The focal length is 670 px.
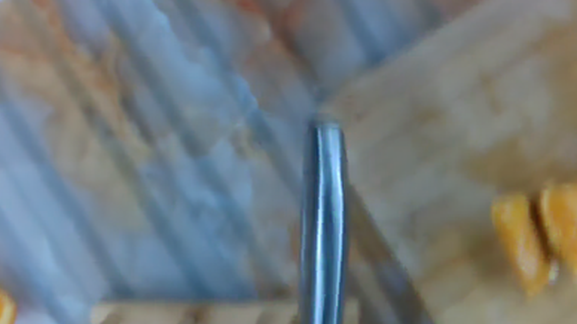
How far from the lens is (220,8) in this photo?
0.390 meters

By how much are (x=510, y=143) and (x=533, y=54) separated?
0.167 feet

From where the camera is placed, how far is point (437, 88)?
0.374 meters

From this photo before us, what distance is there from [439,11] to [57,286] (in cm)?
27.4

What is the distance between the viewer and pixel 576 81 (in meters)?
0.372

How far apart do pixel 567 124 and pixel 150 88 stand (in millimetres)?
238

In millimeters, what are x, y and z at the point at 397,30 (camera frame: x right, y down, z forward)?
(63, -76, 388)

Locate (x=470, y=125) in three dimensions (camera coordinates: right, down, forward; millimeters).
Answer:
(103, -21, 375)

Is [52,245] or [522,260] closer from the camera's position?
[522,260]

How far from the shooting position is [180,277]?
39.9 centimetres

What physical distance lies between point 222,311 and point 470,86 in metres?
0.190

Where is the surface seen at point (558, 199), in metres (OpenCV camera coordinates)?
(0.147, 0.020, 0.357)

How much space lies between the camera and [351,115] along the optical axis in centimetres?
37.6

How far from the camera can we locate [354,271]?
1.300 feet

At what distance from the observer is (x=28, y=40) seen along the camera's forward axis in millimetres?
393

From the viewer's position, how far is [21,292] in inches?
15.78

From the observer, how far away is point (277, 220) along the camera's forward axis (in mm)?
396

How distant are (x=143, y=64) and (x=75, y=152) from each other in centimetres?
6.4

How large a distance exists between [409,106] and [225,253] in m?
0.137
